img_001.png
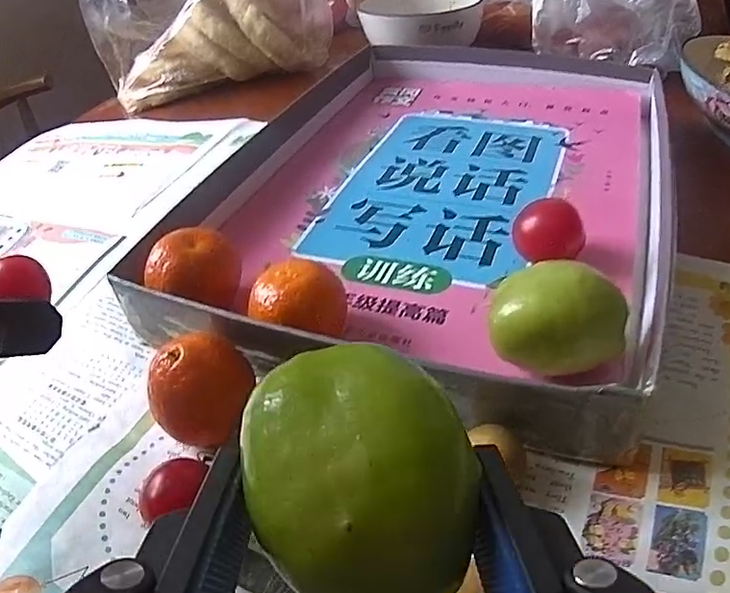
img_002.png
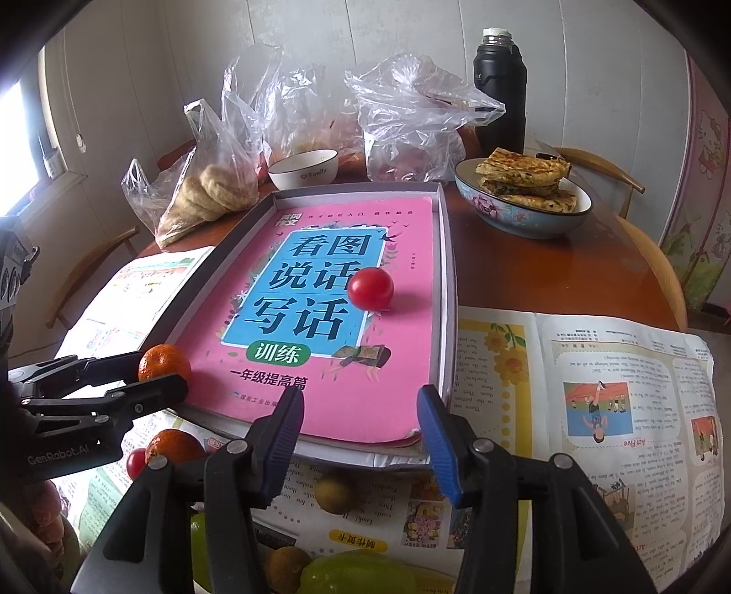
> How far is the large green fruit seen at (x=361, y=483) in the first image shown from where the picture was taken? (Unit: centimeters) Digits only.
8.9
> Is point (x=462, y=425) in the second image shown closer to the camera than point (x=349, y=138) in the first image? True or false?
true
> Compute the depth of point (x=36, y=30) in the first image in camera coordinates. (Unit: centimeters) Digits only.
103.1
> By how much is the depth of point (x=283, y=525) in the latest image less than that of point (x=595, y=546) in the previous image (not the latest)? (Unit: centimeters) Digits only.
4.7
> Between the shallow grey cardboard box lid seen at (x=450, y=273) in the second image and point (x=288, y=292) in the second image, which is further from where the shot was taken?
point (x=288, y=292) in the second image
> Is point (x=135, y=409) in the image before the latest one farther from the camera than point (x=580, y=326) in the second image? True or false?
true
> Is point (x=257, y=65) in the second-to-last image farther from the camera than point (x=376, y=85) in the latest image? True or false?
true
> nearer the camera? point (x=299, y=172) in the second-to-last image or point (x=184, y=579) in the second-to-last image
point (x=184, y=579) in the second-to-last image
